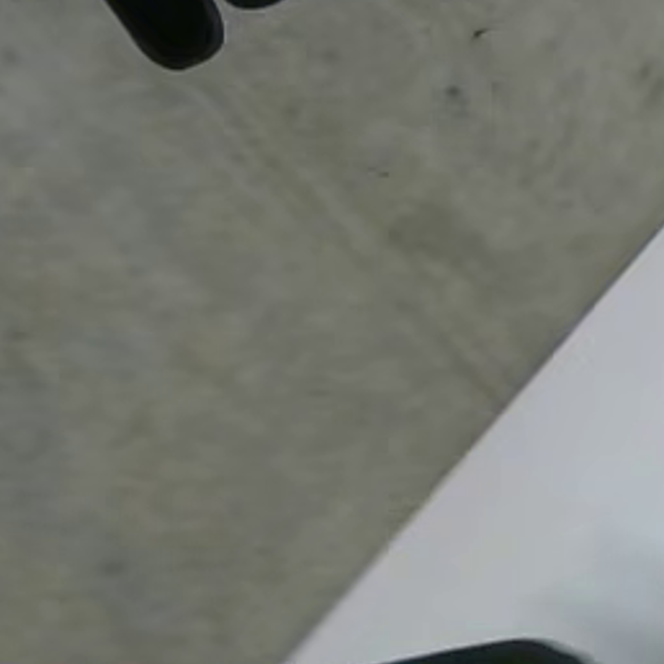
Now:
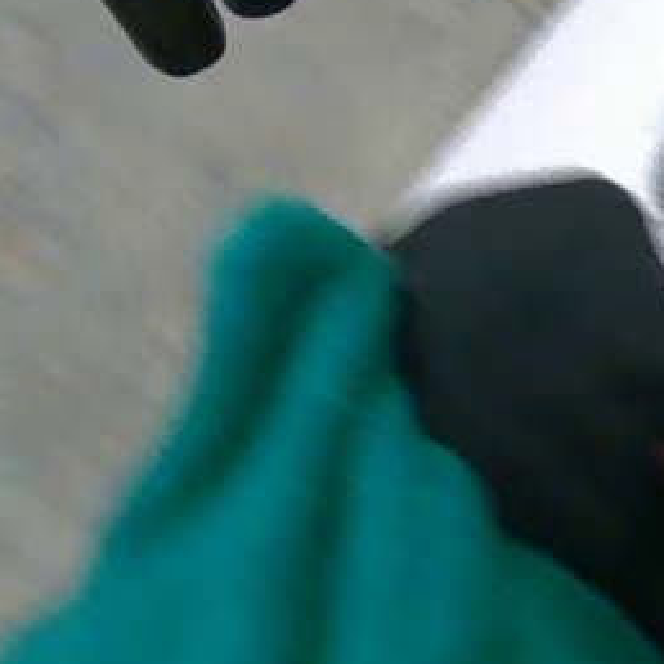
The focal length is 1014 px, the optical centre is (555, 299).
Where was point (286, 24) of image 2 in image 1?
[215, 402]
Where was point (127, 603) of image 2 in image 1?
out of view
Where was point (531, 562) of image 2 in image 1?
out of view
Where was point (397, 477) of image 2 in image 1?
out of view
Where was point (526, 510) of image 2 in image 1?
out of view
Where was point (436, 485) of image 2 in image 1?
out of view
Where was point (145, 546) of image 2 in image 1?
out of view
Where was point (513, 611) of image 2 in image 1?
out of view
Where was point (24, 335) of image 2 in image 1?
out of view
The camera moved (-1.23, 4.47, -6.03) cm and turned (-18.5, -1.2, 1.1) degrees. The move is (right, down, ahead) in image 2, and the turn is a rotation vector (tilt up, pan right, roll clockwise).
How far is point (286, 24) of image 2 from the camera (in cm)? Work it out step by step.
Match in image 1: (215, 402)
Lens distortion: small
Corrected for the turn = (215, 402) rotated by (18.5, 1.2, -1.1) degrees = (231, 77)
Parallax in x = 231 − 286 = -55 px
Pixels from centre = 231 − 555 = -324 px
Depth = (focal length × move right − pixels from centre × move ahead) ÷ parallax = (1014 × (-1.23) − (-324) × (-6.03)) ÷ (-55) = (-1247.22 − 1953.72) ÷ (-55) = -3200.94 ÷ (-55) = 58.2 cm
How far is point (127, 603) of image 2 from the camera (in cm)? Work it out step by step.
Match in image 1: out of view, so can't triangulate
Depth by eye ≈ 25.2 cm
